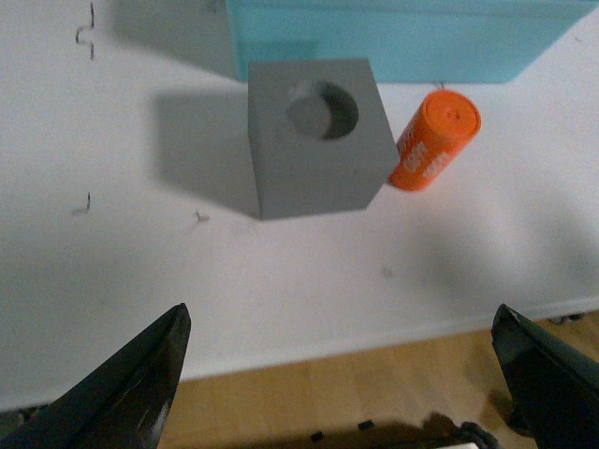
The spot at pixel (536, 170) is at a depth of 35.6 cm.
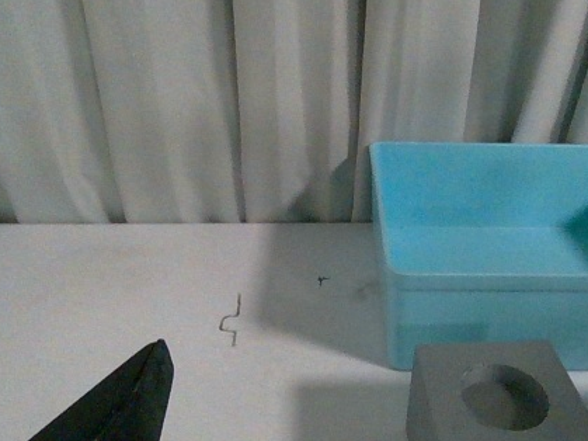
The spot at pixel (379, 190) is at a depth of 47.5 cm.
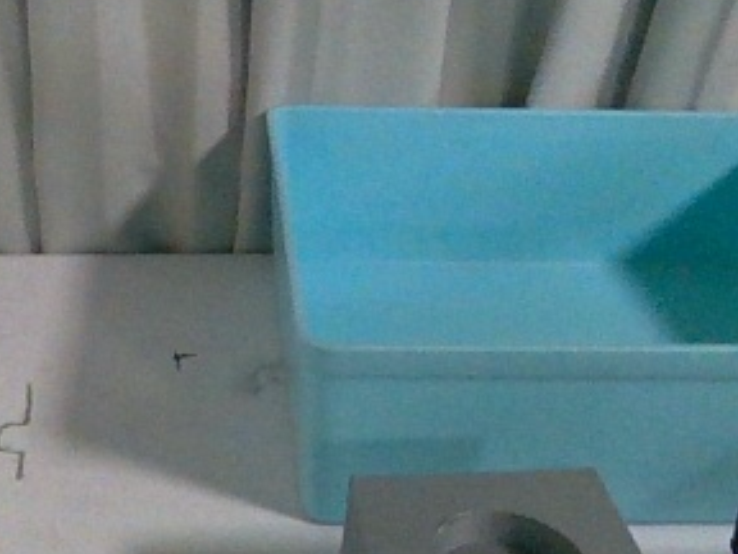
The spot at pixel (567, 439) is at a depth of 42.8 cm.
